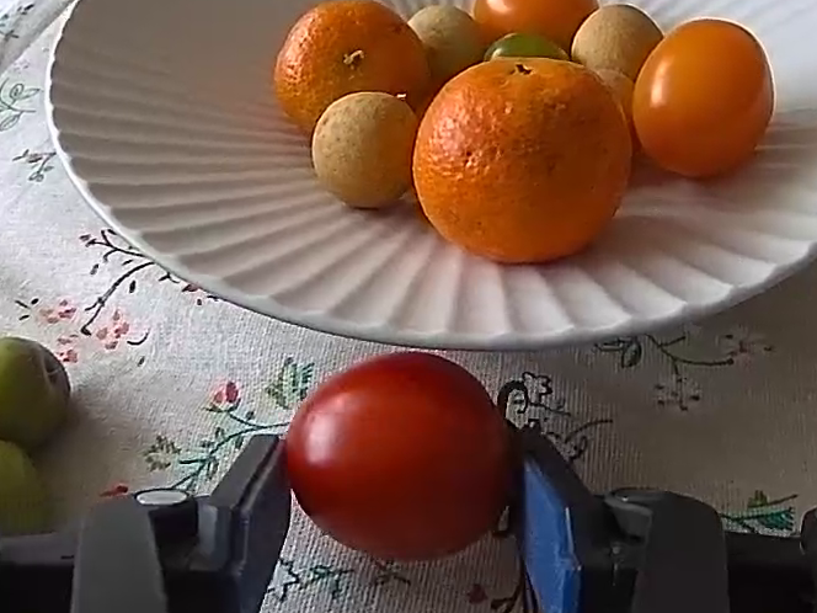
Input: Suppose the orange tomato at x=703, y=99 and a cup placed at the exact middle of the image trade positions. Which way does the orange tomato at x=703, y=99 travel, left or right?
Output: Left
Input: If the wide white ribbed bowl at x=170, y=127 were dragged vertically to the bottom of the photo, would the bottom-left quarter contain it?
Output: Yes
Input: Would a gripper moving from the smooth red tomato at x=402, y=449 to the orange tomato at x=703, y=99 need to go rightward in the frame?
Output: Yes
